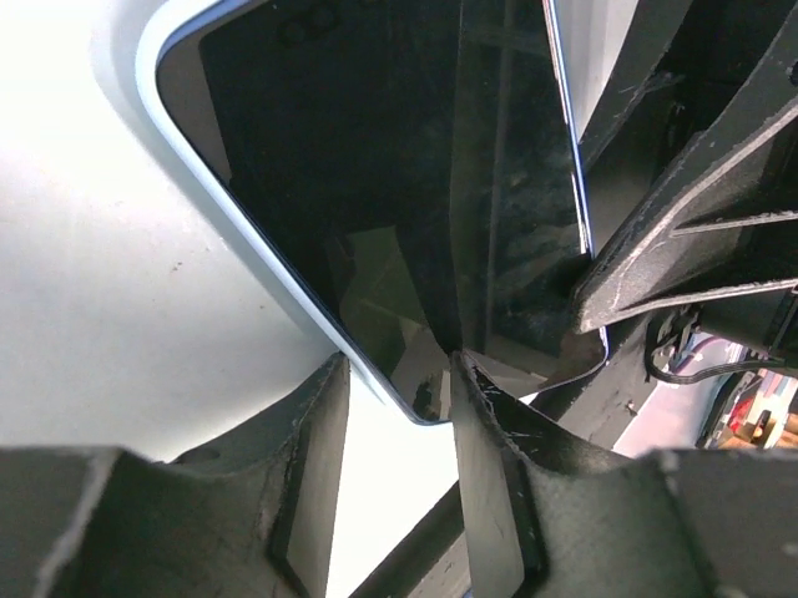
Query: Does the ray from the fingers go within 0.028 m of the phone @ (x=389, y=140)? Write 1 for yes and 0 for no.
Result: 0
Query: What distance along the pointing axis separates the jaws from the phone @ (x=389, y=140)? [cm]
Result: 2.3 cm
